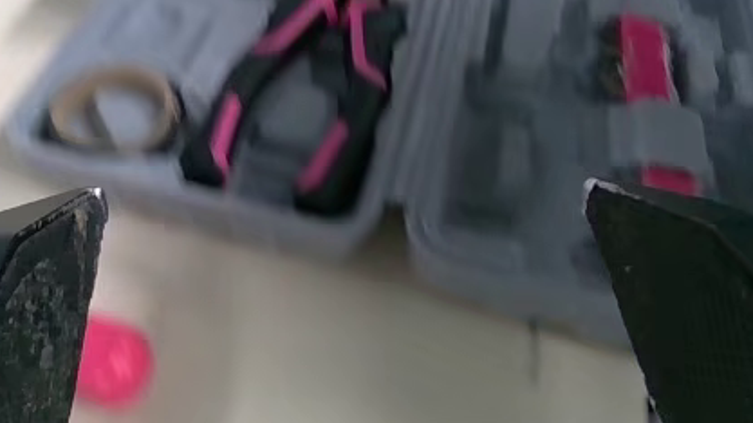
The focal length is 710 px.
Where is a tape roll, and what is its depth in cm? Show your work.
Position in the image: (73, 109)
Edge pixels: (49, 110), (183, 110)
Apparent span = 183 − 49 = 134 px
Actual span ≈ 4.2 cm
Distance = focal length × actual span ÷ apparent span = 710 × 4.2 ÷ 134 = 22.3 cm
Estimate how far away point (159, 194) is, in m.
0.214
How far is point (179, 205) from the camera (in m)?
0.213
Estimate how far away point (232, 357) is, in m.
0.186
